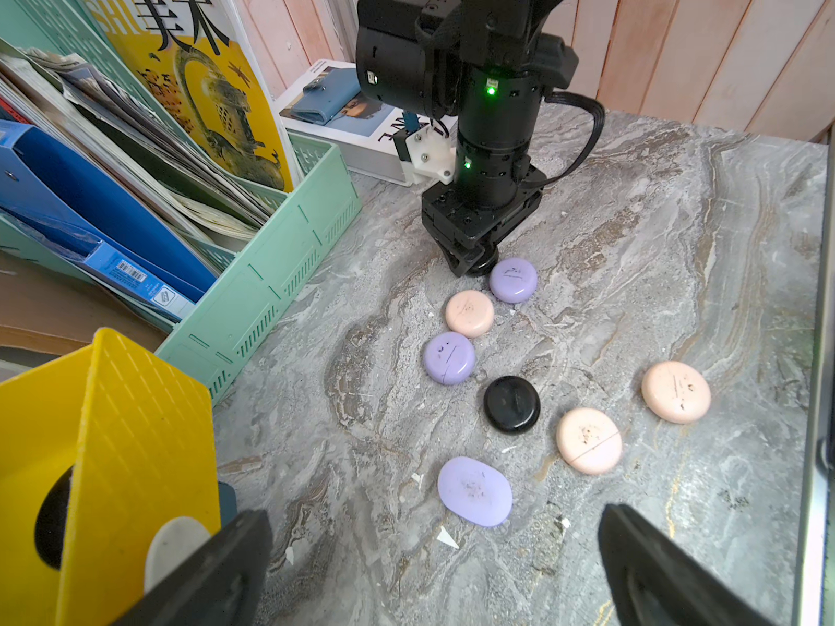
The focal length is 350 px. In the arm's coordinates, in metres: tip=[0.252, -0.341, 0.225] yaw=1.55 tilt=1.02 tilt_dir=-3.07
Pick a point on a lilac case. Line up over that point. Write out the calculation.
Lilac case: pixel (512, 279)
Going straight down, the gripper lands at: (477, 535)
Offset right in the picture: about 0.052 m
Offset up in the picture: about 0.212 m
Picture right, in the arm's axes = (cos(yaw), sin(yaw)) = (cos(1.55), sin(1.55)) = (0.021, 1.000)
Picture up, in the arm's axes = (-sin(yaw), cos(yaw)) = (-1.000, 0.021)
Move = offset right * picture right + offset up * picture up = 0.052 * (0.021, 1.000) + 0.212 * (-1.000, 0.021) = (-0.211, 0.056) m
Target = tip + move = (0.252, -0.341) + (-0.211, 0.056) = (0.041, -0.285) m
Distance to move = sqrt((-0.211)^2 + 0.056^2) = 0.218 m
Lined up already (within 0.02 m)? 0.218 >= 0.02, so no
